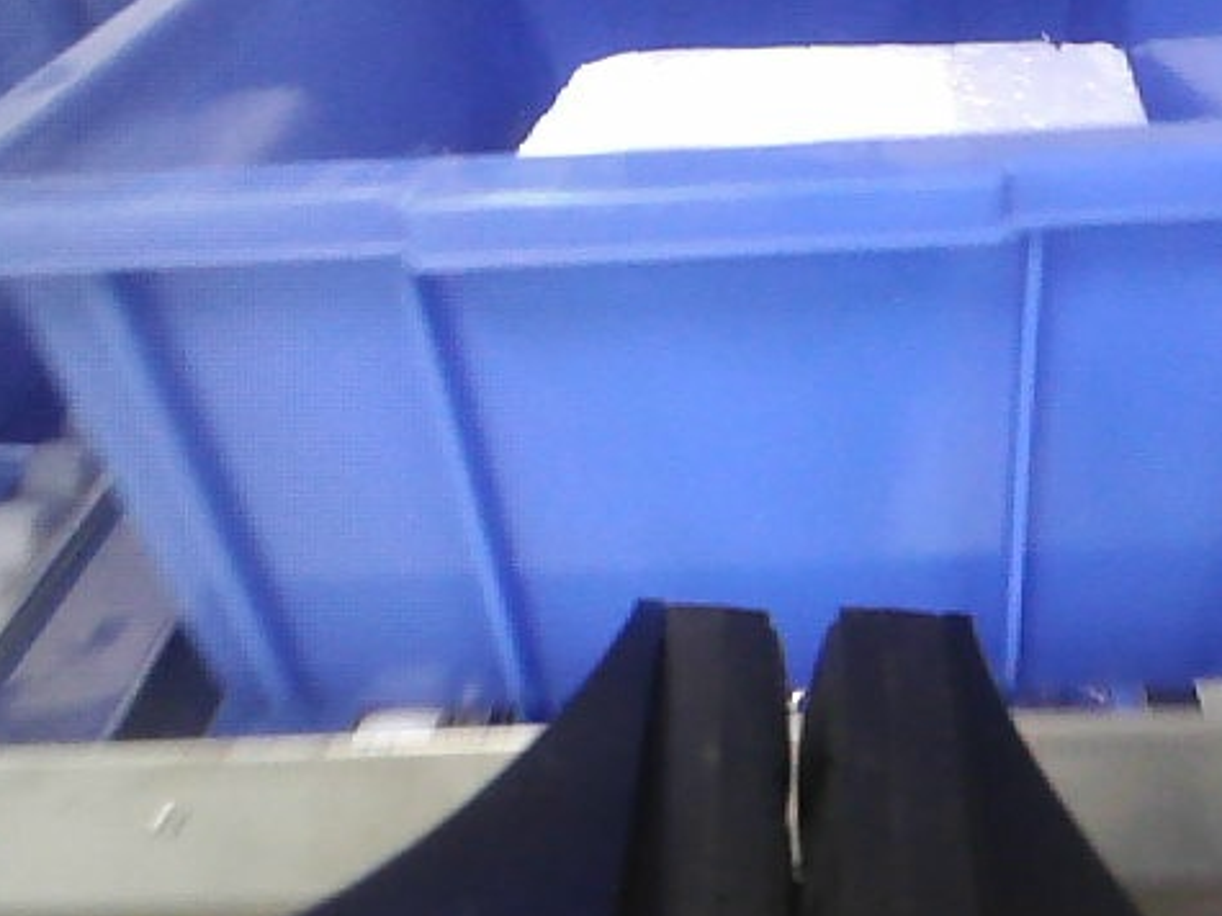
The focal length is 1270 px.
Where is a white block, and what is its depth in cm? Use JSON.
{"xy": [832, 93], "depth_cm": 53.9}
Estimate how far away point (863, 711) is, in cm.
10.0
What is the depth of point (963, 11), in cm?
67.4
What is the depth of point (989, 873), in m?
0.083
